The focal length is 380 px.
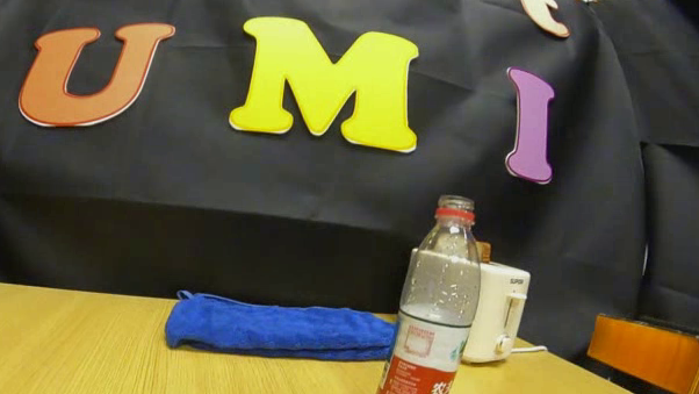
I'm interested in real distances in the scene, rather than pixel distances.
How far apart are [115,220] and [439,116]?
64.3cm

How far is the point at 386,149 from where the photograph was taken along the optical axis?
69.4 centimetres

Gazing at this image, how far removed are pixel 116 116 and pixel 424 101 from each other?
22.63 inches

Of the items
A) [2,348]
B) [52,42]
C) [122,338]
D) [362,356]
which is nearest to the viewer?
[2,348]

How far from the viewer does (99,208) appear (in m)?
0.516

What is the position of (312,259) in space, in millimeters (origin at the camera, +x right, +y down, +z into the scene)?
(-62, 122, 630)

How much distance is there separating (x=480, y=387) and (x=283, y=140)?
530 mm

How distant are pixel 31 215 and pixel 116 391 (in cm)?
45.5

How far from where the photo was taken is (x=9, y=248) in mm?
455

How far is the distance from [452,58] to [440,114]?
0.574ft

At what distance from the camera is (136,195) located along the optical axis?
53.9cm

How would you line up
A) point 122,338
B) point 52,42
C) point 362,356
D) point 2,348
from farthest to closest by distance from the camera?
point 52,42 → point 362,356 → point 122,338 → point 2,348

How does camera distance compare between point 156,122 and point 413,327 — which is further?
point 156,122

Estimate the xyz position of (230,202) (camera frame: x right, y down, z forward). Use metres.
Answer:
(-0.193, 0.007, 0.589)

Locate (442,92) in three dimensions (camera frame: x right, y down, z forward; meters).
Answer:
(0.204, -0.256, 0.747)

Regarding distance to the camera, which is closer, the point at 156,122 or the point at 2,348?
the point at 2,348

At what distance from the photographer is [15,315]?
1.041 feet

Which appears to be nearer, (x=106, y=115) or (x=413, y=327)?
(x=413, y=327)

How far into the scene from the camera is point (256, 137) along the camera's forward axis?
626 millimetres

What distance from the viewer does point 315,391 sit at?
327mm

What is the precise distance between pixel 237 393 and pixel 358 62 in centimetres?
67.2

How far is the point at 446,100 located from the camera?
74.7 centimetres

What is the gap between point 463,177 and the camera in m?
0.733
